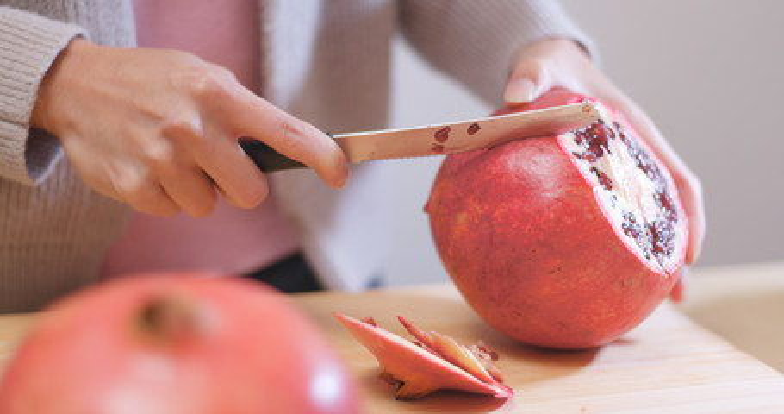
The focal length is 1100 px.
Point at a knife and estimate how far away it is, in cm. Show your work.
Pixel: (440, 137)
Endpoints: (250, 157), (598, 116)
Size in the image = √((598 − 250)² + (157 − 116)²) = 350 px
Real size ≈ 13.9 cm
Distance from the camera = focal length × real size / size in the image = 1100 × 13.9 / 350 = 43.7 cm
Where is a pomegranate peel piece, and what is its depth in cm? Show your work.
Pixel: (426, 361)
Endpoints: (333, 313), (512, 394)
Size in the image = √((512 − 333)² + (394 − 313)²) = 196 px
Real size ≈ 7.4 cm
Distance from the camera = focal length × real size / size in the image = 1100 × 7.4 / 196 = 41.5 cm
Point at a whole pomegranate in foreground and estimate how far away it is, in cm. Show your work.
Pixel: (560, 232)
Endpoints: (433, 228), (684, 235)
Size in the image = √((684 − 433)² + (235 − 228)²) = 251 px
Real size ≈ 10.0 cm
Distance from the camera = focal length × real size / size in the image = 1100 × 10.0 / 251 = 43.8 cm
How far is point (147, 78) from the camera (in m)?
0.434
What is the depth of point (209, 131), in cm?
43.0
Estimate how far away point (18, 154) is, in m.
0.445
